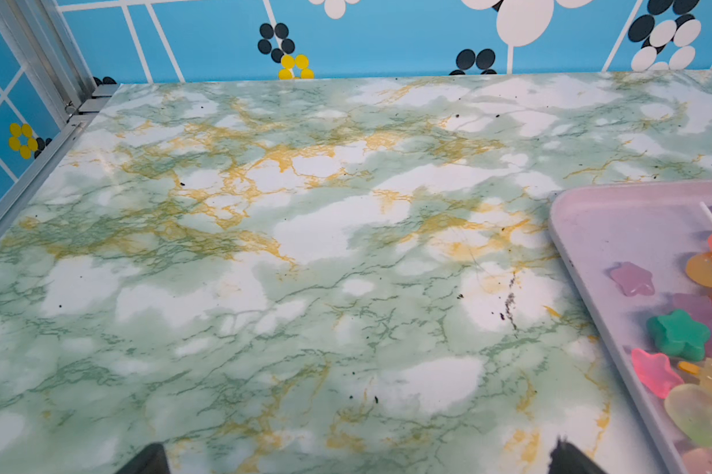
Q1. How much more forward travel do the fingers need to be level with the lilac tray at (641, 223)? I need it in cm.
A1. 16.5 cm

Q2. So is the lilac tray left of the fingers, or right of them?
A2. right

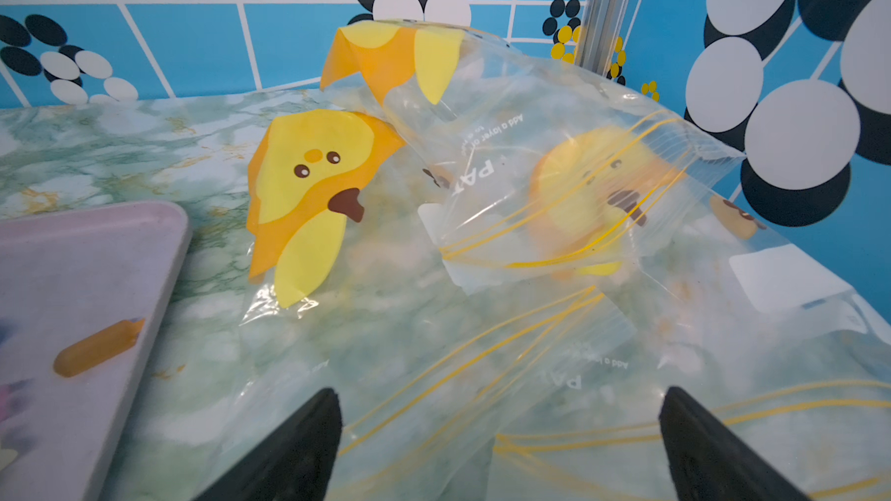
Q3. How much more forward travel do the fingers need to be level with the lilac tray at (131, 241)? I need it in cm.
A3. 11.0 cm

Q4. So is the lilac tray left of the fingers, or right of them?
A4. left

